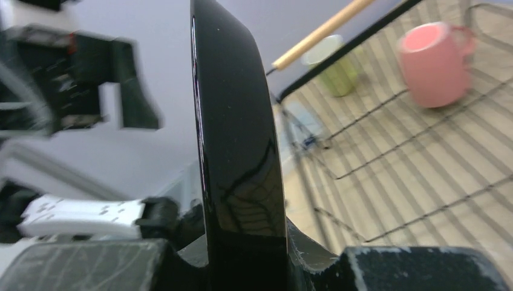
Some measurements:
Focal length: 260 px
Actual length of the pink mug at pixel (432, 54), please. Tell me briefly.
Measured end to end, the pink mug at pixel (432, 54) is approximately 120mm.
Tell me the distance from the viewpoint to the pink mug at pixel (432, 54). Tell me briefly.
Measured from the camera, the pink mug at pixel (432, 54) is 347mm away.
